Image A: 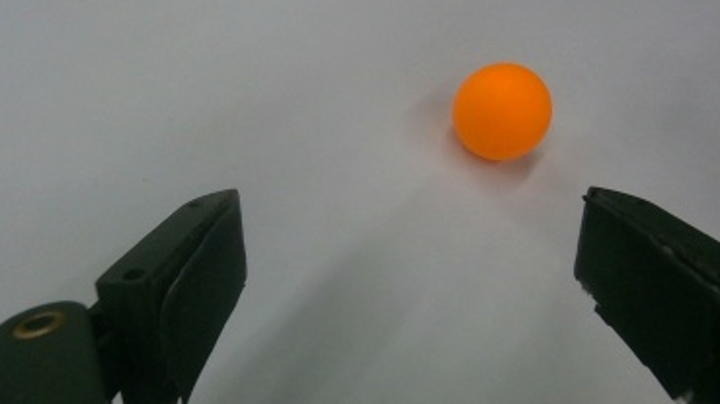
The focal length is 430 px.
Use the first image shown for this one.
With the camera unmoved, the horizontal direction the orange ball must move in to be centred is left.
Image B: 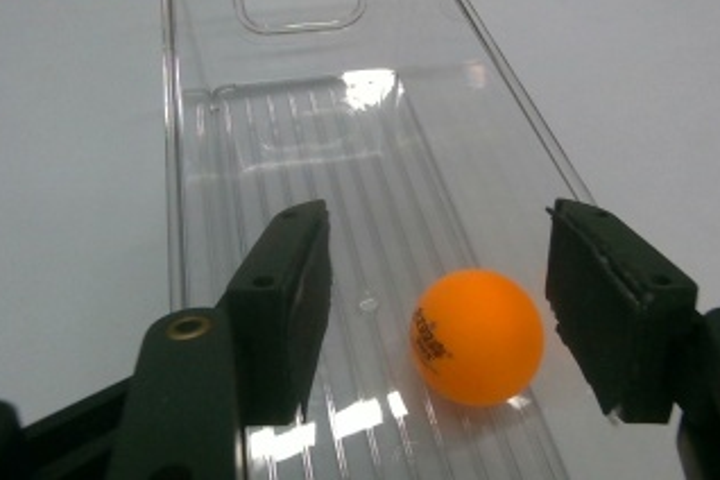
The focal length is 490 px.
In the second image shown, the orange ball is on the right.
